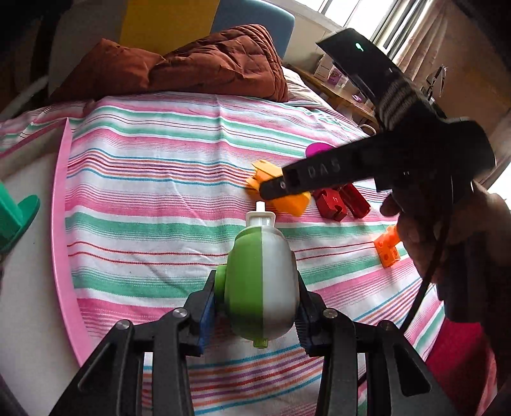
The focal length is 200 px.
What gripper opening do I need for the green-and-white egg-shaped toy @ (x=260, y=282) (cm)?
4.6 centimetres.
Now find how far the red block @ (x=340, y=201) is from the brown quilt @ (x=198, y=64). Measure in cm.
32.1 centimetres.
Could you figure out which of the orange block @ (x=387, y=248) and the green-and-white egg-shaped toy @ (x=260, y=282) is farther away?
The orange block.
